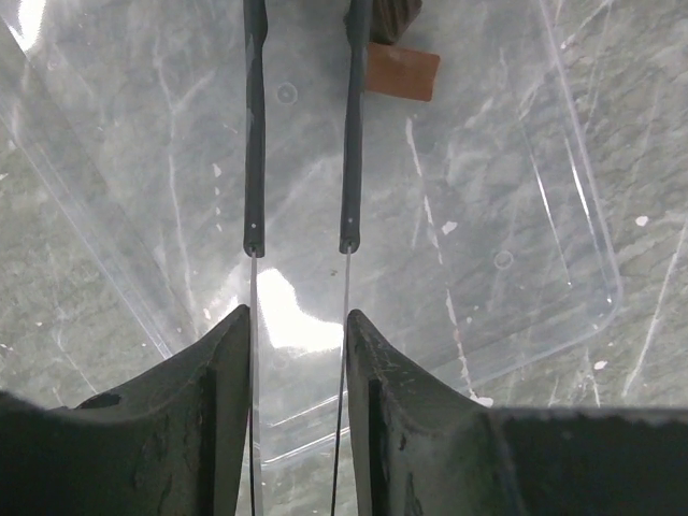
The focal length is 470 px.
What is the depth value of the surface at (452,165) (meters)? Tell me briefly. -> 0.249 meters or so.
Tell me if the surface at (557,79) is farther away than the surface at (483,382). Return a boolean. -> False
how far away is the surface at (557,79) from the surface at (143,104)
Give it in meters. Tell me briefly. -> About 0.208 meters.
